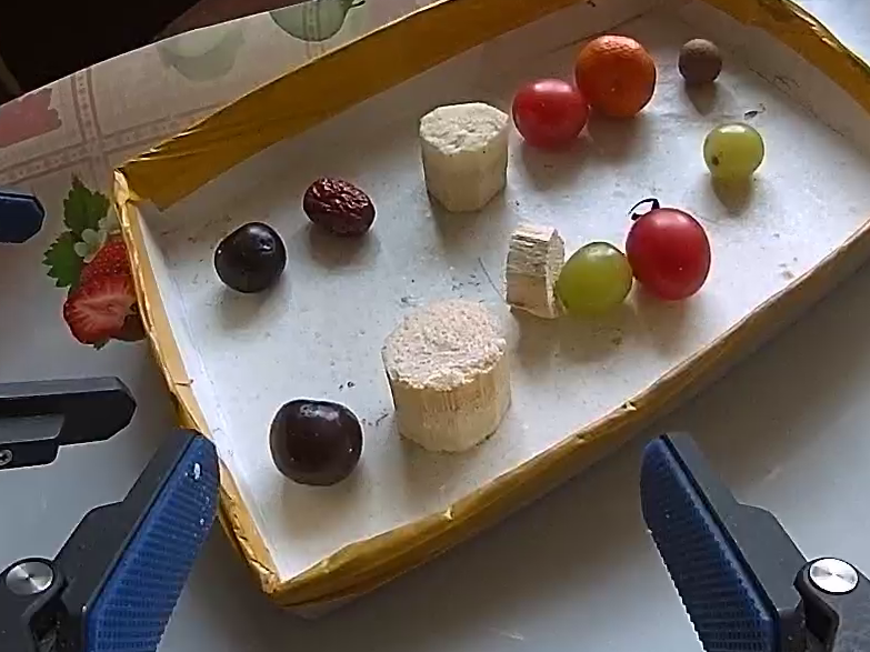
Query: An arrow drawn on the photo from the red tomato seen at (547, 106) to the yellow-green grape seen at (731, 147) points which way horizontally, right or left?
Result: right
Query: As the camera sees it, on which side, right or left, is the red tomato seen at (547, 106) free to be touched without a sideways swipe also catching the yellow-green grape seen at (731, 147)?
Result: left
